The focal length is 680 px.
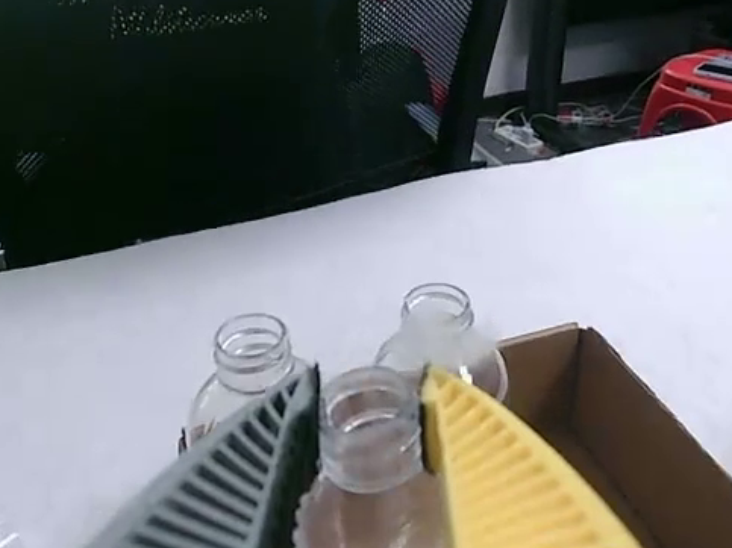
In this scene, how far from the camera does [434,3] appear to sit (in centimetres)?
55.1

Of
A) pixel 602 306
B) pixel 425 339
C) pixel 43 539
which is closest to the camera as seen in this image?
pixel 425 339

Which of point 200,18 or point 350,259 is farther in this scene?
point 200,18

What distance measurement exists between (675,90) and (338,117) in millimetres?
1386

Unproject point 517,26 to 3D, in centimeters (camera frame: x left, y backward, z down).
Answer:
(-57.2, -254.3, -93.6)

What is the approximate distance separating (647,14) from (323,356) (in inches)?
102.28

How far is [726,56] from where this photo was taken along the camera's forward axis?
1744 millimetres

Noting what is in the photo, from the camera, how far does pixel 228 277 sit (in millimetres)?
410

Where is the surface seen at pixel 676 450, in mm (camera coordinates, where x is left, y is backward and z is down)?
(-105, -231, 60)

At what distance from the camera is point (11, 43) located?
488 millimetres

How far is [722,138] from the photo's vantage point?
528 mm

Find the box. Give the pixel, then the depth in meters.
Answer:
[660, 471], 0.244 meters

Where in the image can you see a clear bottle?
(367, 442)

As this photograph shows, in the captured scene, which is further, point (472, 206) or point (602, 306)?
point (472, 206)

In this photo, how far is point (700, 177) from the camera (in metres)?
0.480

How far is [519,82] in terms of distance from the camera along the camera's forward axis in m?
2.690

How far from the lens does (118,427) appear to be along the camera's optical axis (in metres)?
0.317

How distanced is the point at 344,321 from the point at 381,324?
20 mm

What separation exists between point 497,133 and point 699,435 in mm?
2351
